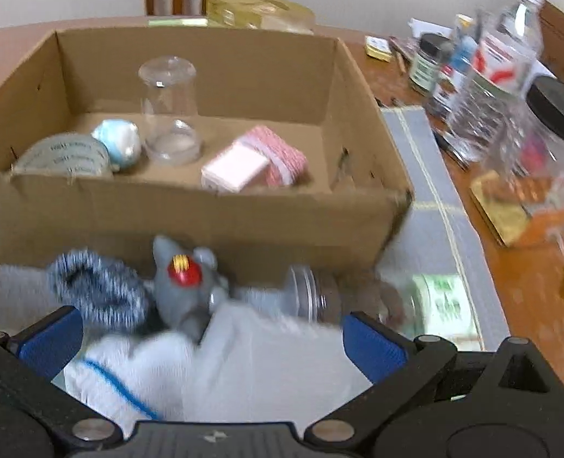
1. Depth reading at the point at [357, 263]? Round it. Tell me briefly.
Roughly 26 cm.
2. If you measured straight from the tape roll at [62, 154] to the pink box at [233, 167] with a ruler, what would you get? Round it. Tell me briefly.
~17 cm
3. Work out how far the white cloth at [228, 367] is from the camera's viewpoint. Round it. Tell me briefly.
I'd say 17 cm.
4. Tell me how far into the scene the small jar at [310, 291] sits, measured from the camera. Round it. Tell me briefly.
About 23 cm from the camera.
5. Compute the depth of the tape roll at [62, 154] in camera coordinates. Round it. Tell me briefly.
It's roughly 30 cm from the lens.
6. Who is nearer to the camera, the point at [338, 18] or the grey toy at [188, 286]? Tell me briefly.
It looks like the grey toy at [188, 286] is nearer.
